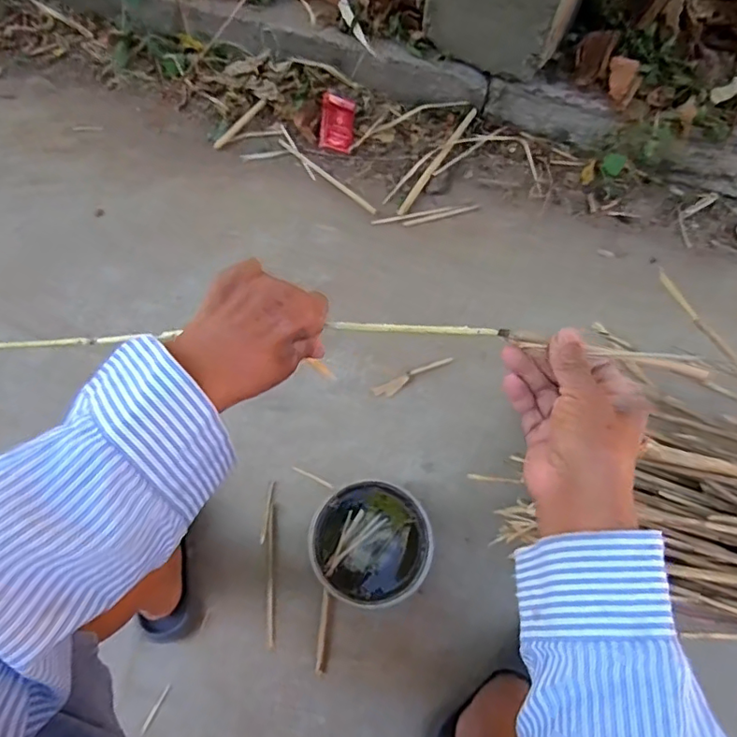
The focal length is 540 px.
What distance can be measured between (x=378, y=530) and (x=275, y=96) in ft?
2.476

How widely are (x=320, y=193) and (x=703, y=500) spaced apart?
0.755 metres

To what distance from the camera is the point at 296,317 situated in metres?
0.371

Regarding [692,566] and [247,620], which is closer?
[692,566]

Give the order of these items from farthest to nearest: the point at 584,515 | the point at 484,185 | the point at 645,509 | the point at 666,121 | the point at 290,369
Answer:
the point at 484,185 > the point at 666,121 > the point at 645,509 > the point at 290,369 > the point at 584,515

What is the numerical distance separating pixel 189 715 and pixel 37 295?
0.689 meters

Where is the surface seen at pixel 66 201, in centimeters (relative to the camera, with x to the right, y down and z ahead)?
(-53.3, -29.5, 96.2)

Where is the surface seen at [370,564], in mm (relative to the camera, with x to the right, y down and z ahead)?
(3, 275, 766)

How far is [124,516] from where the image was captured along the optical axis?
1.006 feet

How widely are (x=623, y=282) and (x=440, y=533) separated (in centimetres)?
50.8

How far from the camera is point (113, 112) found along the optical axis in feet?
3.361

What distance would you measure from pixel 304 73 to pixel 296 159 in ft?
0.545

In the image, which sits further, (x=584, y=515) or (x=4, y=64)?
(x=4, y=64)

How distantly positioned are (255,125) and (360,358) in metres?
0.485

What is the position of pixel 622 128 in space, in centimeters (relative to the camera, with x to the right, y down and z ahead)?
(41.5, -39.2, 89.0)

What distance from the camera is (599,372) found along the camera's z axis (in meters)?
0.388

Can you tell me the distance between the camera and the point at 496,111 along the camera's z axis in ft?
3.242

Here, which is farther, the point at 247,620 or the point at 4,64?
the point at 4,64

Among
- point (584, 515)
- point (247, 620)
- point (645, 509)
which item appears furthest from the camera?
point (247, 620)

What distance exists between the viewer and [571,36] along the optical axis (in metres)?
0.944

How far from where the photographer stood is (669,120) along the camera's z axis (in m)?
0.853

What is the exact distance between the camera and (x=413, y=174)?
0.979 metres

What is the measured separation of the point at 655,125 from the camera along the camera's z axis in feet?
2.834
